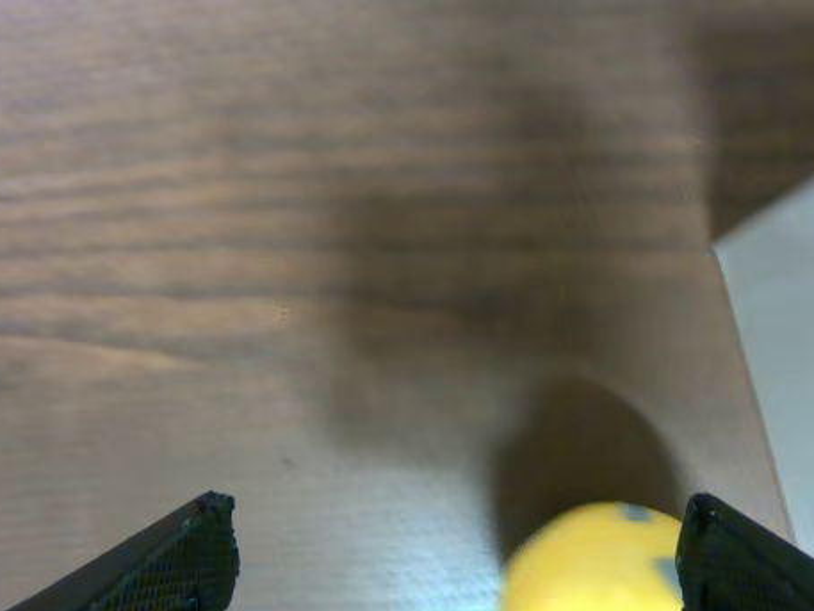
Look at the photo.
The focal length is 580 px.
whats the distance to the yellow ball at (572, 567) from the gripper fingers 63 millimeters
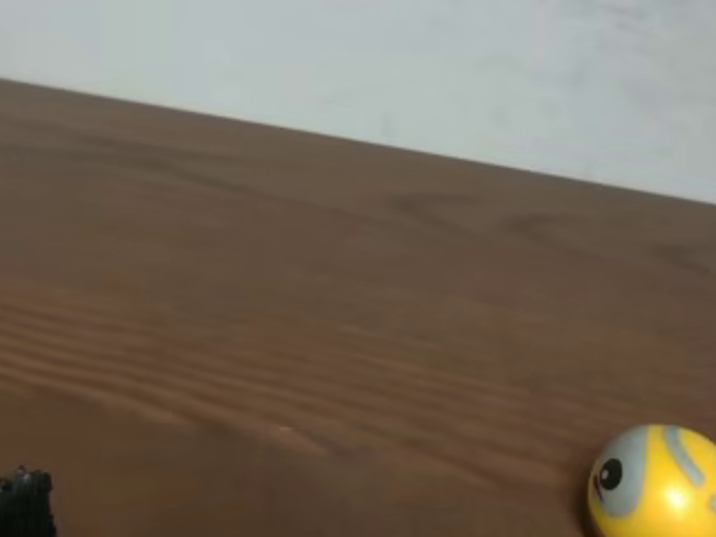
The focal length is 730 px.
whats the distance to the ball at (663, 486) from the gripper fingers 203 millimeters
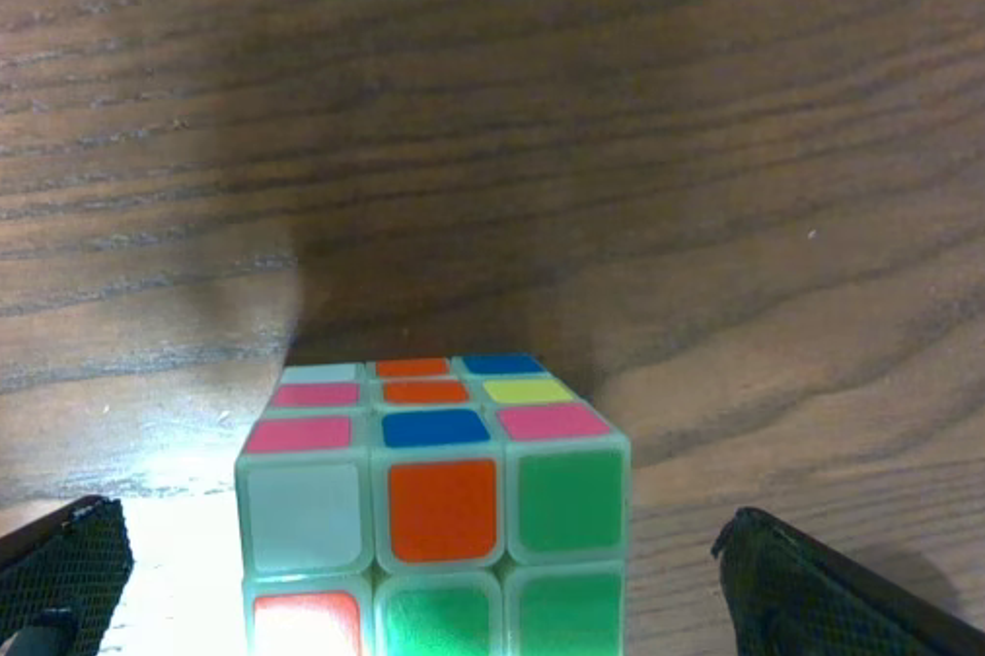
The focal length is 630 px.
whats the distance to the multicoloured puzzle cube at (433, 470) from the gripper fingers 16 millimeters
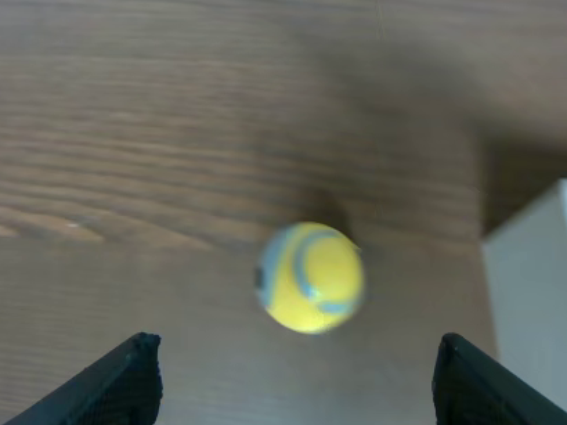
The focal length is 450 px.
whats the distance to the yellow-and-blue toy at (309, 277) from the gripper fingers 125 millimeters
